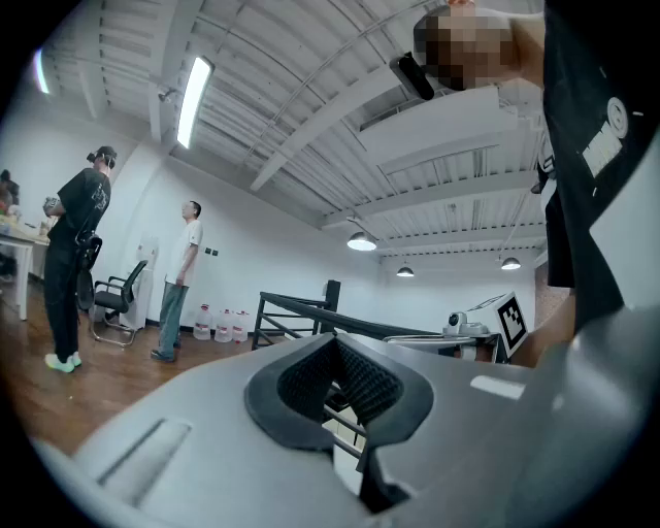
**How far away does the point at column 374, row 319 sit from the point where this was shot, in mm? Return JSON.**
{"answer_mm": 4869}

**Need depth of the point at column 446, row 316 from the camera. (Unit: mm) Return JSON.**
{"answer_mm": 3796}

